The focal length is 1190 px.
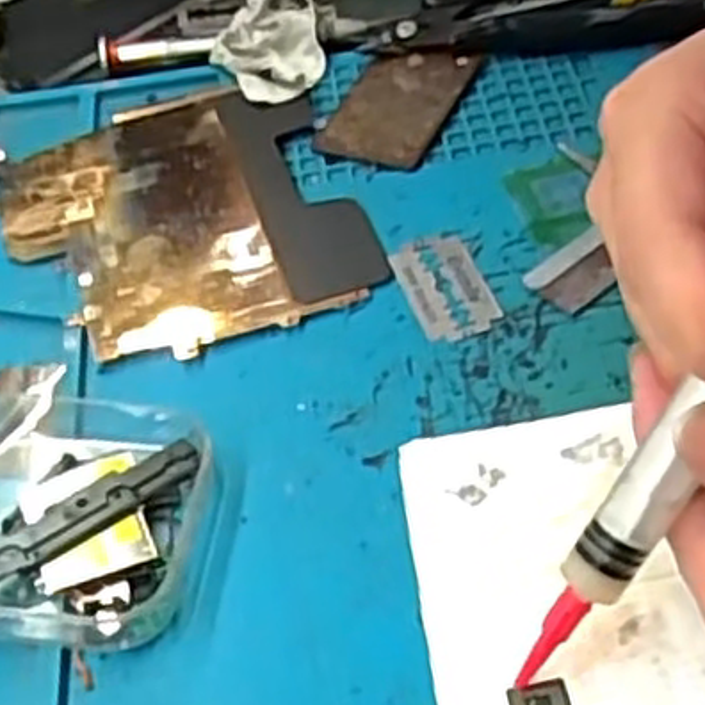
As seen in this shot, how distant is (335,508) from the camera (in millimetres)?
290

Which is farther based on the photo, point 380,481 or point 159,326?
point 159,326

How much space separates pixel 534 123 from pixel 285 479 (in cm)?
15.7

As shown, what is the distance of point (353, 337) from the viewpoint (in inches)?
12.93

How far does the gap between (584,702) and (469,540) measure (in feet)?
0.159

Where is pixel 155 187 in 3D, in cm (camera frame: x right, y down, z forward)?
(-6.1, -5.1, 37.9)

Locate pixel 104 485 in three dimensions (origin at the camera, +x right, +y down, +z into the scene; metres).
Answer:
(-0.059, 0.032, 0.291)

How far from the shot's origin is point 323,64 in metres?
0.420

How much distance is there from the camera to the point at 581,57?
405 mm

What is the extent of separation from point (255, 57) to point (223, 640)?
0.219m

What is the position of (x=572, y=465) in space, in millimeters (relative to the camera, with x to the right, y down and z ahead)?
(53, 27, 283)

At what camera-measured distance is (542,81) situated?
0.400m

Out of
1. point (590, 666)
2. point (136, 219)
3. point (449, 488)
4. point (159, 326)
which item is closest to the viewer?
point (590, 666)

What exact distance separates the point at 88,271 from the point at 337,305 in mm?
75

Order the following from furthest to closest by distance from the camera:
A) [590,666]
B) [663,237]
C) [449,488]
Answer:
1. [449,488]
2. [590,666]
3. [663,237]

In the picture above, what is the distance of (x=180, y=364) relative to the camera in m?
0.328

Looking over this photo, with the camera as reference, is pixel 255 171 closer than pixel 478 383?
No

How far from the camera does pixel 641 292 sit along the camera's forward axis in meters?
0.219

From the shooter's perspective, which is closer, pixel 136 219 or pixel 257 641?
pixel 257 641

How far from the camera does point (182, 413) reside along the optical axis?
1.037ft

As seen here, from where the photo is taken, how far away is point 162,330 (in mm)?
335

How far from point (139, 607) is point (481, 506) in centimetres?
8.2

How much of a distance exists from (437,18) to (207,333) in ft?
0.511
